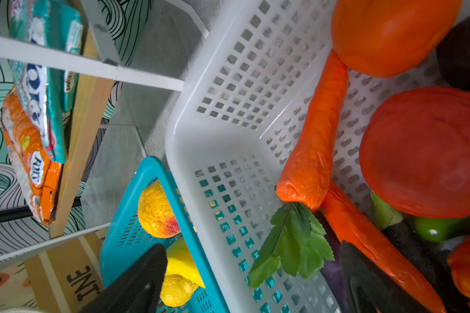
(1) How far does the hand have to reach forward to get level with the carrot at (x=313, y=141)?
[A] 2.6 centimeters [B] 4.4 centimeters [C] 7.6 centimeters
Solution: [C] 7.6 centimeters
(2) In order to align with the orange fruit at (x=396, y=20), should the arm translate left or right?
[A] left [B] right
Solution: [B] right
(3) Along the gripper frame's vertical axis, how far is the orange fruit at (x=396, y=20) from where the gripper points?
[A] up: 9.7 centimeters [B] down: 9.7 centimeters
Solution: [A] up: 9.7 centimeters
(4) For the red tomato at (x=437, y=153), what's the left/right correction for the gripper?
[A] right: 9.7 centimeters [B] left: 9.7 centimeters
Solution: [A] right: 9.7 centimeters
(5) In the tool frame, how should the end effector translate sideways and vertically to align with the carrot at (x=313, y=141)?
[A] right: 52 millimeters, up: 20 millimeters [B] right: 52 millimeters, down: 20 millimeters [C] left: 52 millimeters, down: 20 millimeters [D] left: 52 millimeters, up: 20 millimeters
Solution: [A] right: 52 millimeters, up: 20 millimeters
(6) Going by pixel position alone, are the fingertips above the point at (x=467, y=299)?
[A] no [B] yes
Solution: [B] yes
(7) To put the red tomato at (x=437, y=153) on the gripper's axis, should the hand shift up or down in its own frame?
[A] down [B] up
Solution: [B] up
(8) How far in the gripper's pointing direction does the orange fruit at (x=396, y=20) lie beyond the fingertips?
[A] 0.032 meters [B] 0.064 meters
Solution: [B] 0.064 meters
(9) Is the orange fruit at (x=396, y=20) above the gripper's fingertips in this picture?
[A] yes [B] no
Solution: [A] yes
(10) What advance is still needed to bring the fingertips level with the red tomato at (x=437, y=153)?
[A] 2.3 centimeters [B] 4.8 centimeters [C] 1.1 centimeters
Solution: [A] 2.3 centimeters
